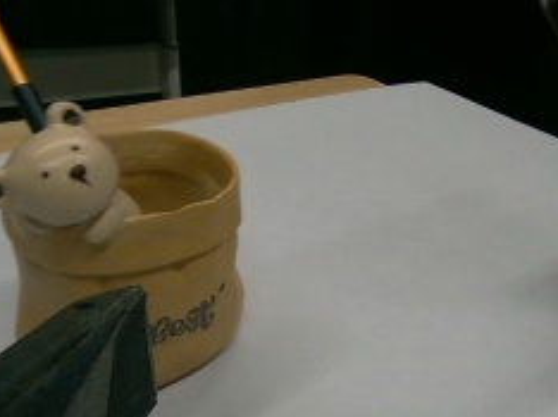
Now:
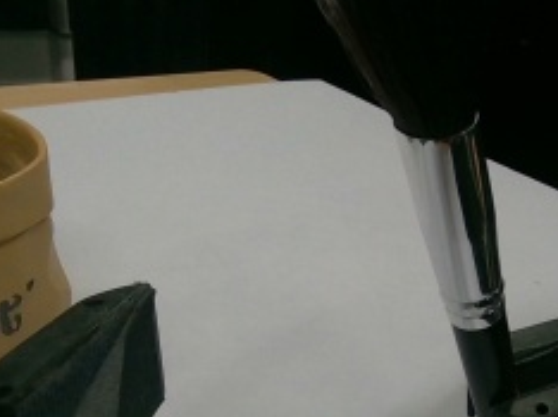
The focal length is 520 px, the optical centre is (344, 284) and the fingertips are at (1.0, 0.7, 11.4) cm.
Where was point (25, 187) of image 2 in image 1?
[225, 204]
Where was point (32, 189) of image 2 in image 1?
[229, 206]
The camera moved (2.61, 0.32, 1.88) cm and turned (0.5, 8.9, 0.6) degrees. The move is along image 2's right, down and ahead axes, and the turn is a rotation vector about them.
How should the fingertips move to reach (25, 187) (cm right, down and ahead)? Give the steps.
Match in image 1: (225, 204)
Lens distortion: small
Without the rotation = (225, 204) rotated by (-0.5, -8.9, -0.6) degrees = (135, 207)
Parallax in x = 135 - 25 = 110 px
Pixels from centre = 135 - 344 = -209 px
Depth = (focal length * move right - pixels from centre * move ahead) / parallax = (520 * 2.61 - (-209) * 1.88) / 110 = (1357.2 - (-392.92)) / 110 = 1750.12 / 110 = 15.9 cm
Right of the camera = (x - centre x) * depth / focal length = (25 - 344) * 15.9 / 520 = -9.8 cm
Down from the camera = (y - centre y) * depth / focal length = (187 - 284) * 15.9 / 520 = -3.0 cm
From the fingertips = (right, down, depth) - fingertips = (-9.8, -3.0, 15.9) - (1.0, 0.7, 11.4) = (-10.8, -3.7, 4.5) cm
Between the fingers? no
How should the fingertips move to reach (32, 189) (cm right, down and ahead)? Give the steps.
Match in image 1: (229, 206)
Lens distortion: small
Without the rotation = (229, 206) rotated by (-0.5, -8.9, -0.6) degrees = (140, 209)
Parallax in x = 140 - 32 = 108 px
Pixels from centre = 140 - 344 = -204 px
Depth = (focal length * move right - pixels from centre * move ahead) / parallax = (520 * 2.61 - (-204) * 1.88) / 108 = (1357.2 - (-383.52)) / 108 = 1740.72 / 108 = 16.1 cm
Right of the camera: about -9.8 cm
Down from the camera: about -3.0 cm
From the fingertips = (right, down, depth) - fingertips = (-9.8, -3.0, 16.1) - (1.0, 0.7, 11.4) = (-10.8, -3.7, 4.7) cm
Between the fingers? no
